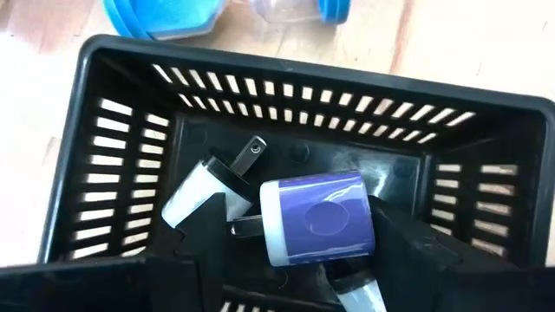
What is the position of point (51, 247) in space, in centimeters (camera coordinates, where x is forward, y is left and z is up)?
(8.9, 7.4, -2.9)

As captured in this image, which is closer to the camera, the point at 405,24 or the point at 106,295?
the point at 106,295

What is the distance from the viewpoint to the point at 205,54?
0.087 metres

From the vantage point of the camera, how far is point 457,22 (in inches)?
5.22

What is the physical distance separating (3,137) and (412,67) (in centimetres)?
20.9

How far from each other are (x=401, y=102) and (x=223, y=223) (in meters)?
0.070

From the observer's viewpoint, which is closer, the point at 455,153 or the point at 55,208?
the point at 55,208

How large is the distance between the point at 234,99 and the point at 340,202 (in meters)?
0.059

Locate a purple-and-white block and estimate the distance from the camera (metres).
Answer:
[316, 216], 0.086 metres

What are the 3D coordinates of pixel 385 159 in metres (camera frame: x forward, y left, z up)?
(0.132, -0.049, -0.001)

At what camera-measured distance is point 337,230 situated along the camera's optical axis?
8.6cm

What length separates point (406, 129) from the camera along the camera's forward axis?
11.2 centimetres

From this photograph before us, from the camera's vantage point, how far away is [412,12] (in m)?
0.134

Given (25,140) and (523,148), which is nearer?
(523,148)

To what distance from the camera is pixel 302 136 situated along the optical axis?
0.439ft

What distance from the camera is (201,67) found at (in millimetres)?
90

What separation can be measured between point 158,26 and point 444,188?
0.145 m

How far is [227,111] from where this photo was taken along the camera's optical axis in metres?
0.128
